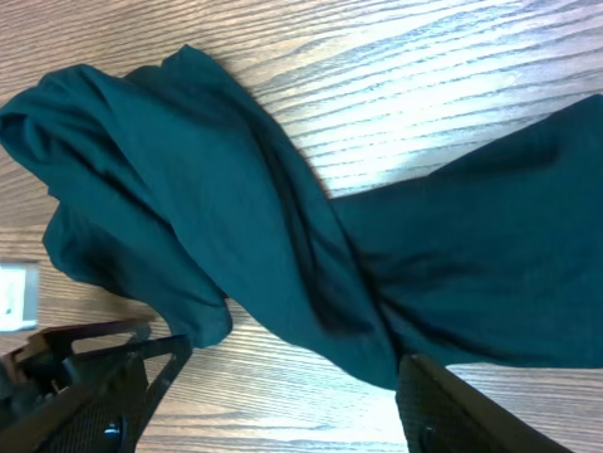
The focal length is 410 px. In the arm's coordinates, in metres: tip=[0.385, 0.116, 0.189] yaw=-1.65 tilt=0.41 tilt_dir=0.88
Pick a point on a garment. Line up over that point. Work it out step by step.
Garment: pixel (488, 262)
Spot straight below the gripper: (370, 224)
Error right in the picture ≈ 0.073 m
Error up in the picture ≈ -0.016 m
Picture right, in the arm's axes = (cos(yaw), sin(yaw)) = (cos(-1.65), sin(-1.65)) = (-0.079, -0.997)
Picture up, in the arm's axes = (-sin(yaw), cos(yaw)) = (0.997, -0.079)
Move = error right × picture right + error up × picture up = 0.073 × (-0.079, -0.997) + (-0.016) × (0.997, -0.079) = (-0.022, -0.072) m
Target = tip + move = (0.385, 0.116) + (-0.022, -0.072) = (0.363, 0.044) m
Length of the move = √((-0.022)² + (-0.072)²) = 0.075 m
Lined up before the move (within 0.02 m)? 0.075 ≥ 0.02, so no
